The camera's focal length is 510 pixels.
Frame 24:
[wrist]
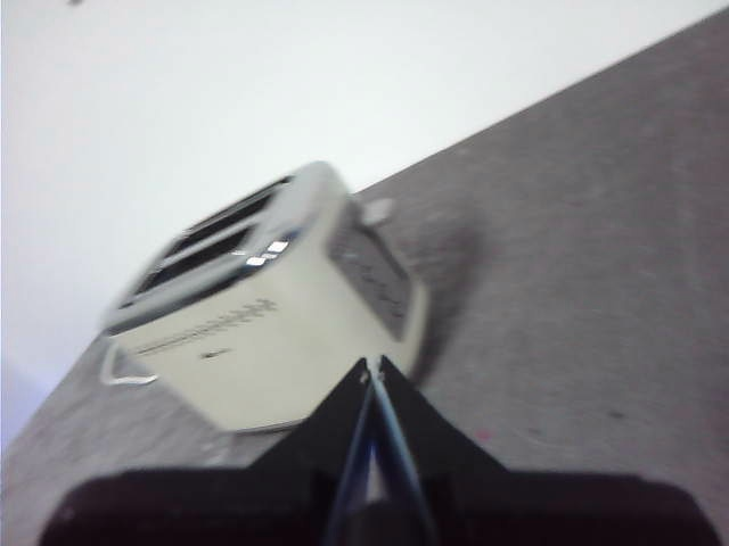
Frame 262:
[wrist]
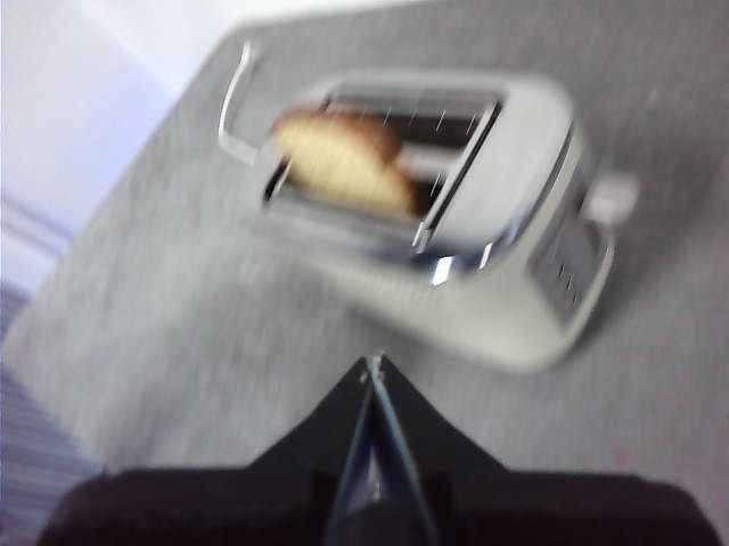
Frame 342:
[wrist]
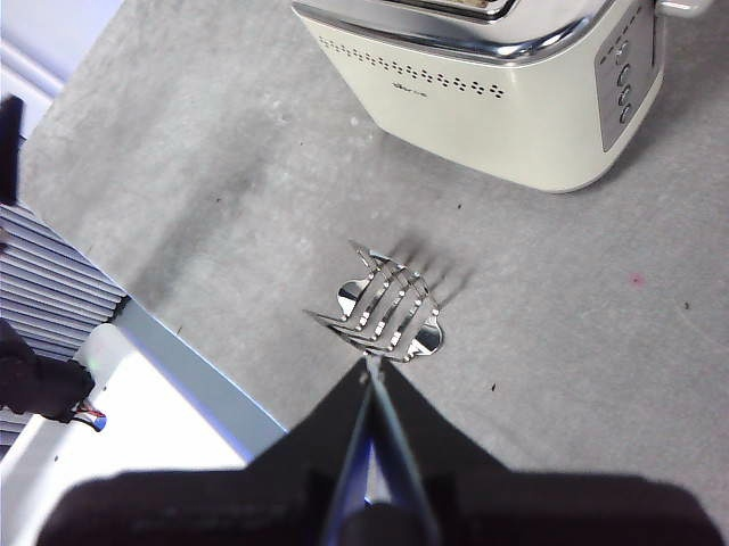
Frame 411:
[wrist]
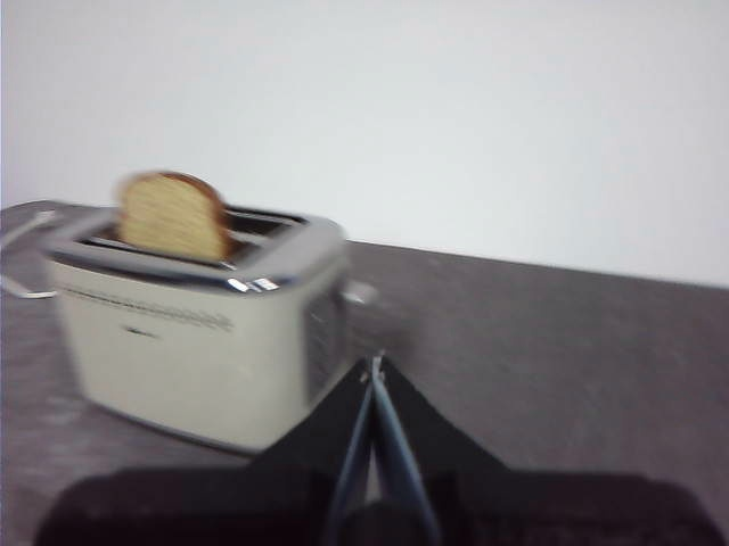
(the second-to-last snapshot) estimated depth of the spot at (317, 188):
55.2 cm
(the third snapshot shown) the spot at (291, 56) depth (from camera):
64.6 cm
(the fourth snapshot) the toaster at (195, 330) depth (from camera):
39.2 cm
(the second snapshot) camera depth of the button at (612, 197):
30.3 cm
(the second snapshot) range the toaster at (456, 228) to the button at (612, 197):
9.7 cm
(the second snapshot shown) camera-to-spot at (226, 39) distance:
103.3 cm
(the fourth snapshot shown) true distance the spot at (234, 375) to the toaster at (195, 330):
4.6 cm
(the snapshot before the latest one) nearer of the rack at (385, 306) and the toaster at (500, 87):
the toaster
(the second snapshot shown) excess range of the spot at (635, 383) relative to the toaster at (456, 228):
8.6 cm
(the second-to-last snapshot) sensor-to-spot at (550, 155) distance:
36.5 cm
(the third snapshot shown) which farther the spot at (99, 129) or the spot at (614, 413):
the spot at (99, 129)
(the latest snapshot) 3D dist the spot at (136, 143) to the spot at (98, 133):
8.2 cm
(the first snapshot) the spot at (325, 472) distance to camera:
7.3 cm
